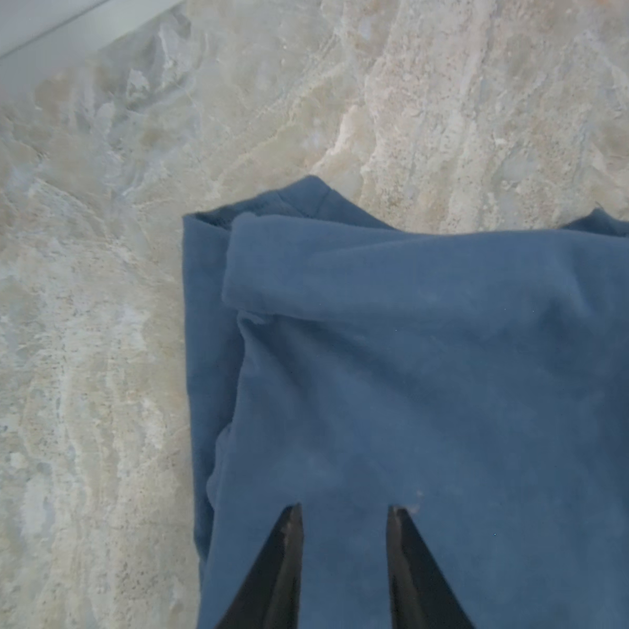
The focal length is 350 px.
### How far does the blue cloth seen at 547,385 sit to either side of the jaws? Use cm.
right: 9.6 cm

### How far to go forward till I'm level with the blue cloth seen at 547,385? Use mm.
74 mm

